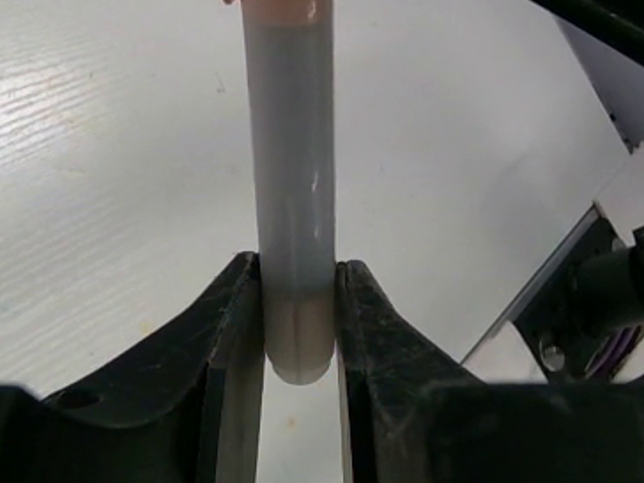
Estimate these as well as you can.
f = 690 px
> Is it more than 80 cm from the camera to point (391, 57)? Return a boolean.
False
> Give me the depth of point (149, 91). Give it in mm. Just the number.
385
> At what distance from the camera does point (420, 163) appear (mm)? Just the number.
517
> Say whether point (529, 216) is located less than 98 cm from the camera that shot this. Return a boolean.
True
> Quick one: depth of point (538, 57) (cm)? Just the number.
68.3
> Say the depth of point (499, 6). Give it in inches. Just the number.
26.1
